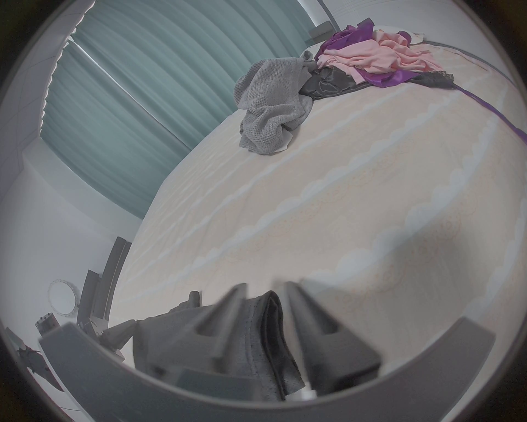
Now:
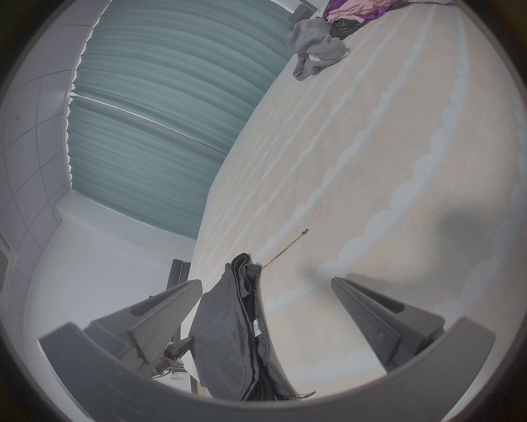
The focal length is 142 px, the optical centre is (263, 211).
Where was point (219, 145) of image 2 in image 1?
[187, 138]
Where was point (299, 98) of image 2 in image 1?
[218, 177]
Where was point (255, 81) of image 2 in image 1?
hidden
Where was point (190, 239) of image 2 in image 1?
[139, 219]
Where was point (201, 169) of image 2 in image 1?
[163, 156]
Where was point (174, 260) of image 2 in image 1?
[118, 238]
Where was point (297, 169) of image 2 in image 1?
[165, 289]
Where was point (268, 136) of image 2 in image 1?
[187, 198]
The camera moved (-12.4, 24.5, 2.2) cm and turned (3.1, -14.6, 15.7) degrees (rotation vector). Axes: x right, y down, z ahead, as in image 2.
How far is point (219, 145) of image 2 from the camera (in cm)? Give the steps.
In image 1: (187, 138)
Lens distortion: too large to triangulate
Depth by eye ≈ 145.5 cm
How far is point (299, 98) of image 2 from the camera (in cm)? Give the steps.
In image 1: (218, 177)
Lens distortion: too large to triangulate
Depth by eye ≈ 29.4 cm
